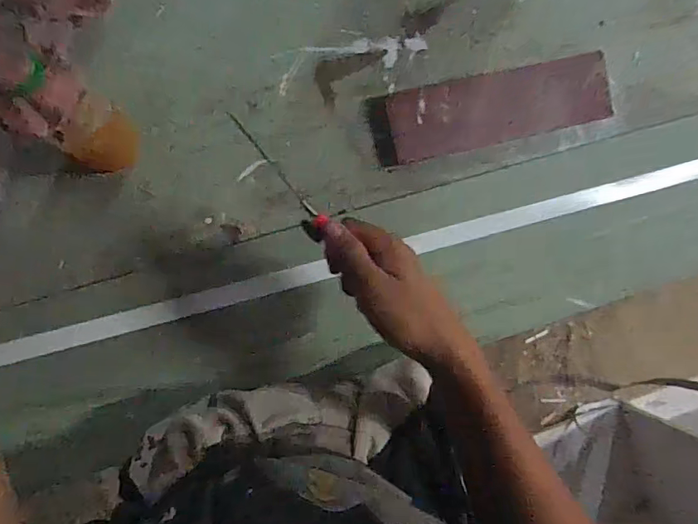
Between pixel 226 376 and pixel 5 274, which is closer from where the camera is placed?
pixel 5 274

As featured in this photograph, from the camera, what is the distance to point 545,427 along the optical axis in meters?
1.526

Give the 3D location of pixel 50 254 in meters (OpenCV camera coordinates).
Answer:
(-0.276, -0.006, 0.424)

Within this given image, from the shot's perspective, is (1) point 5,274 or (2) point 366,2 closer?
(1) point 5,274

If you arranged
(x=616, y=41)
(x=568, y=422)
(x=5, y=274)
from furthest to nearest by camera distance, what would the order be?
(x=568, y=422), (x=616, y=41), (x=5, y=274)

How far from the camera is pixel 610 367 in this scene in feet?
4.988

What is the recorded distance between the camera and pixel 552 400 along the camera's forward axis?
1.530 meters

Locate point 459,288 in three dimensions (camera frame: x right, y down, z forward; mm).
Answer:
(122, 30, 533)

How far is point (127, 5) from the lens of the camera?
1.496 feet

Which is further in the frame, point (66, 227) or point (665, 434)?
point (665, 434)

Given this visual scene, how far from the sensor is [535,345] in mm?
1512

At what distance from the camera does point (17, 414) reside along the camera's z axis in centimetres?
39.5

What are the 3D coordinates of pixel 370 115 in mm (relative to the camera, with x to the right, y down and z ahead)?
(22, -152, 509)

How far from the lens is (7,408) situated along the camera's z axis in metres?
0.390

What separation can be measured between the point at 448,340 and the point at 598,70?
0.384m

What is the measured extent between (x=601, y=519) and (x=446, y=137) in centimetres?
154.9

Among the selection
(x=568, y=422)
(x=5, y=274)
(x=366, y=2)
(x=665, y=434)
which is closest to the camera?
(x=5, y=274)

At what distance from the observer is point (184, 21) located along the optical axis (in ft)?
1.550

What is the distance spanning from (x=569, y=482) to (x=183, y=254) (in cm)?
149.7

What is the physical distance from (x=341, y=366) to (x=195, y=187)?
23.7 centimetres

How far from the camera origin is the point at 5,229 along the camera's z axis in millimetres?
400

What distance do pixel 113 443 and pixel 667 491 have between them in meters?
1.483

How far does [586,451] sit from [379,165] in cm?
139.7
